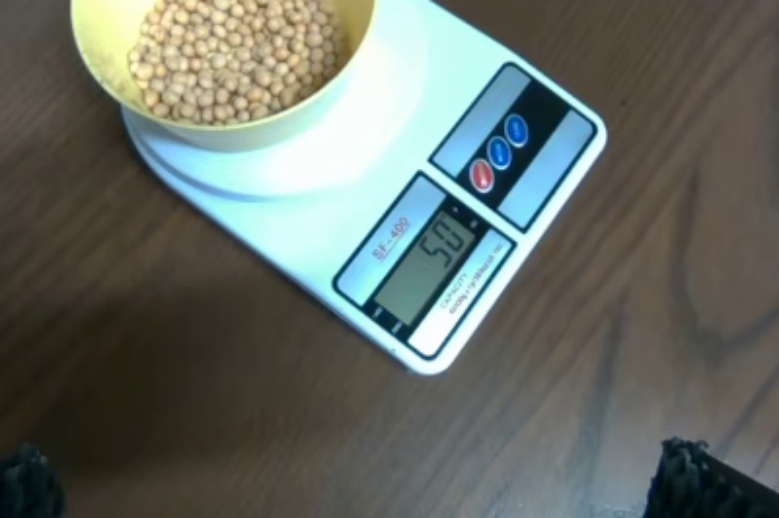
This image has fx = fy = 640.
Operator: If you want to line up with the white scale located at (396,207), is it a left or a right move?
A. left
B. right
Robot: B
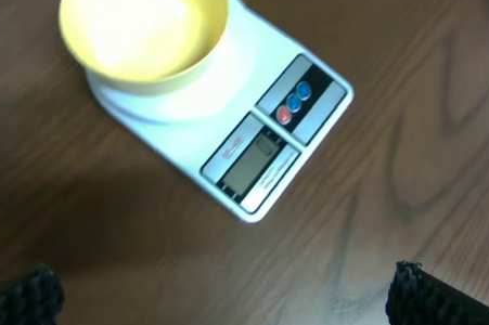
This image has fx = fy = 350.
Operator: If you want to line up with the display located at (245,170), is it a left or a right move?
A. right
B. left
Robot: A
